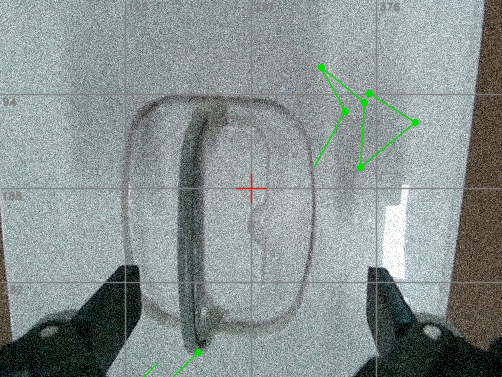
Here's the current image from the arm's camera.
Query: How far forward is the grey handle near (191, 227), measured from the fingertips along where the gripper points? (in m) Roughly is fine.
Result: 0.01 metres
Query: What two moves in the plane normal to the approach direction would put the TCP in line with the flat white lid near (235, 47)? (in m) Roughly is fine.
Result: Left by 0.01 metres, up by 0.10 metres
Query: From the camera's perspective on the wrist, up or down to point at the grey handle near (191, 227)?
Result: Up
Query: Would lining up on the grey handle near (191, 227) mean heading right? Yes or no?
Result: No
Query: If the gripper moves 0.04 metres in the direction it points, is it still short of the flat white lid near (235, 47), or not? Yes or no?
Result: No
